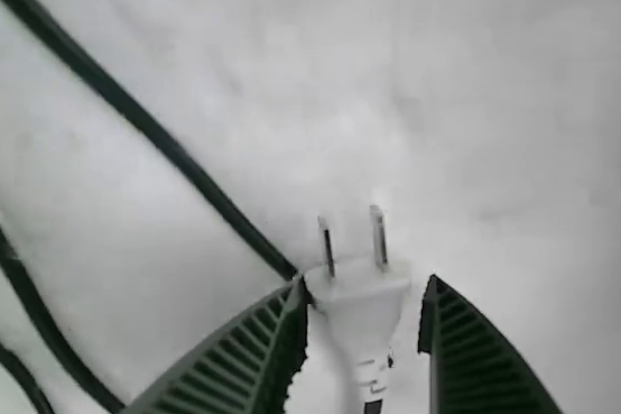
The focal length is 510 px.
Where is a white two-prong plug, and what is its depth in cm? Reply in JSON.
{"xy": [361, 292], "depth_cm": 11.5}
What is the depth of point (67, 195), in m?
0.114
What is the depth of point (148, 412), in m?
0.086
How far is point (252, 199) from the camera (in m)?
0.115
